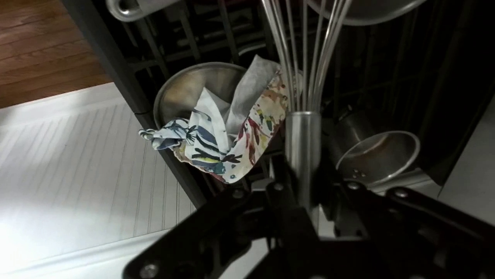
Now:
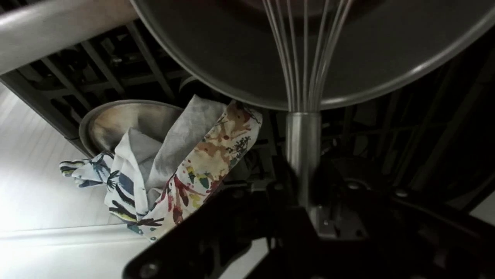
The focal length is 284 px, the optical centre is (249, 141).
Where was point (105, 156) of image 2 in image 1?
[177, 120]
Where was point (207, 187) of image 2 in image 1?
[271, 130]
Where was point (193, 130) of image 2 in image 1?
[258, 81]
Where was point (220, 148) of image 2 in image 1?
[279, 95]
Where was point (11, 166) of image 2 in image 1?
[18, 200]
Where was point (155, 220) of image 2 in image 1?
[236, 156]
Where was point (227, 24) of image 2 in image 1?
out of view
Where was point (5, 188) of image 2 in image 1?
[14, 221]
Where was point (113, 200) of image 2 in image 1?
[195, 148]
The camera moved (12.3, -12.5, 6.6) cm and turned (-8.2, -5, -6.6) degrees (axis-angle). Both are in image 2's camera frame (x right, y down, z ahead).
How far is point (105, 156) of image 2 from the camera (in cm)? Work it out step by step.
Match in image 1: (177, 120)
Lens distortion: small
Corrected for the turn = (177, 120) rotated by (8.2, 5, 6.6) degrees = (207, 72)
Disparity in x = 207 - 105 = 102 px
Pixels from centre = 207 - 249 = -42 px
Depth = (focal length * move right - pixels from centre * move ahead) / disparity = (284 * 12.3 - (-42) * 6.6) / 102 = (3493.2 - (-277.2)) / 102 = 3770.4 / 102 = 37.0 cm
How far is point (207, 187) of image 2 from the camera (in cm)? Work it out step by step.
Match in image 1: (271, 130)
Lens distortion: small
Corrected for the turn = (271, 130) rotated by (8.2, 5, 6.6) degrees = (300, 93)
Disparity in y = 93 - 187 = -94 px
Pixels from centre = 93 - 141 = -48 px
Depth = (focal length * move down - pixels from centre * move ahead) / disparity = (284 * (-12.5) - (-48) * 6.6) / (-94) = (-3550 - (-316.8)) / (-94) = -3233.2 / (-94) = 34.4 cm
